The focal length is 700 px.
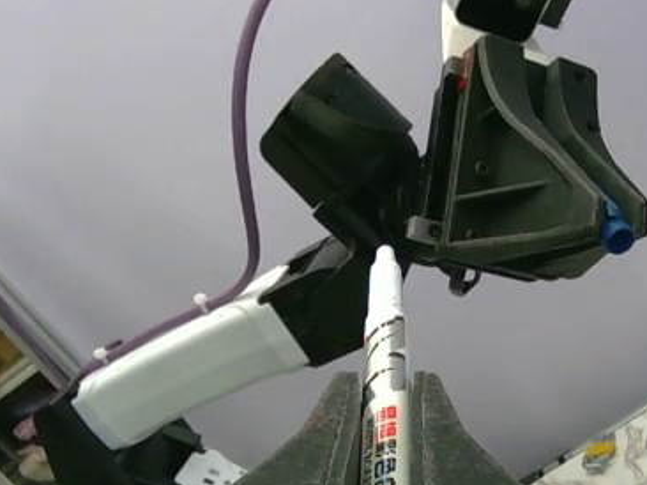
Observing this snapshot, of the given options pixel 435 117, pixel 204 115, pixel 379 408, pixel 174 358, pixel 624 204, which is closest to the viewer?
pixel 379 408

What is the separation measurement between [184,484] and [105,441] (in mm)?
66

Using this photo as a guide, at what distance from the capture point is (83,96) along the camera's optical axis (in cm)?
73.7

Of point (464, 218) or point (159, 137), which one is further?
point (159, 137)

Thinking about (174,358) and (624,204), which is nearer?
(624,204)

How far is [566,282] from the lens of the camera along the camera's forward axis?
0.750 metres

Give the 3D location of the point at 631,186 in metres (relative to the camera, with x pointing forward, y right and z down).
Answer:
(0.240, 0.111, -0.020)

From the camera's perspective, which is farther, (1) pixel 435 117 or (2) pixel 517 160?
(1) pixel 435 117

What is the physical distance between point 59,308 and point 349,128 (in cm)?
53.1

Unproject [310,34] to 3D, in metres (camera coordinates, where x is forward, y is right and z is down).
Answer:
(0.705, -0.011, -0.202)

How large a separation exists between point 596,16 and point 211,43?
38.6 centimetres

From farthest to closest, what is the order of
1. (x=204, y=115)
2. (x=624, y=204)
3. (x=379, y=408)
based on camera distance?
(x=204, y=115) > (x=624, y=204) > (x=379, y=408)

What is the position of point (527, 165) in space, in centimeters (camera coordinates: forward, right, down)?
(27.1, 8.1, -3.1)

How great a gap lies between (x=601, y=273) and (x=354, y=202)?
45.9 cm

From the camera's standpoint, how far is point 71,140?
748 mm

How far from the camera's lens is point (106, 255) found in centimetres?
77.3

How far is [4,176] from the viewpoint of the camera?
0.760 meters

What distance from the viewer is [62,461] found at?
0.510 meters

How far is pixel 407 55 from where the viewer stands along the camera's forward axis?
0.703 meters

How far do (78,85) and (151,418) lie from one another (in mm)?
387

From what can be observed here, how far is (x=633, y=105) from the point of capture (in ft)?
2.310

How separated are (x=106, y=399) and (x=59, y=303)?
33.0 cm

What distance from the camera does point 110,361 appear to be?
20.17 inches
